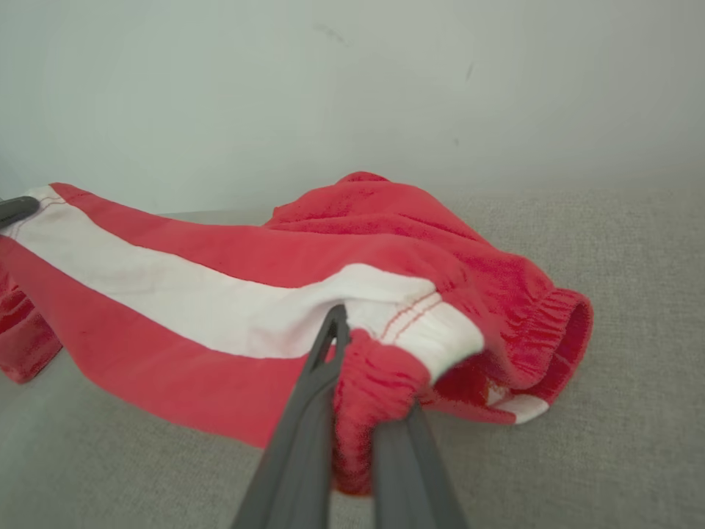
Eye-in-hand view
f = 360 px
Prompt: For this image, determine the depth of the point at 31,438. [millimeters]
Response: about 251 mm

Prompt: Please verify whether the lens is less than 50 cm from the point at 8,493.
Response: yes

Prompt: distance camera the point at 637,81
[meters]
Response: about 0.360 m

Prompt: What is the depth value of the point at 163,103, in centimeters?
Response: about 60.1 cm

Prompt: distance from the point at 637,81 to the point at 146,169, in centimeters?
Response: about 84.5 cm

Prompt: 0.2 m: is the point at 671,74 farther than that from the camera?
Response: yes

